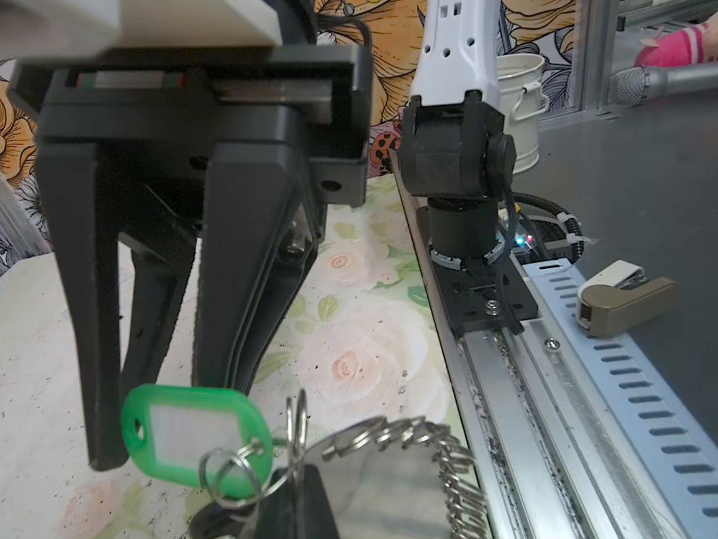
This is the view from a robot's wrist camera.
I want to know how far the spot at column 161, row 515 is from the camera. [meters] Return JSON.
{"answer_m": 0.287}

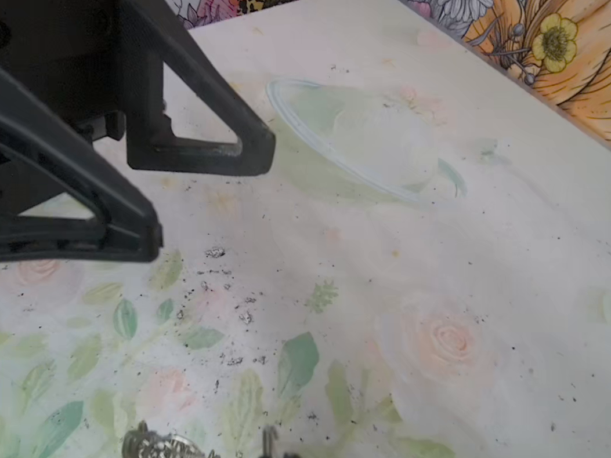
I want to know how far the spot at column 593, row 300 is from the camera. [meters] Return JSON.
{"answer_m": 0.368}

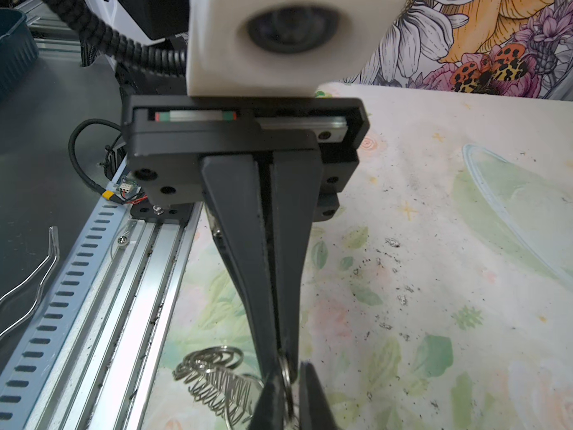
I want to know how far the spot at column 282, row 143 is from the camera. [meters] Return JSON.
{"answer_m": 0.112}

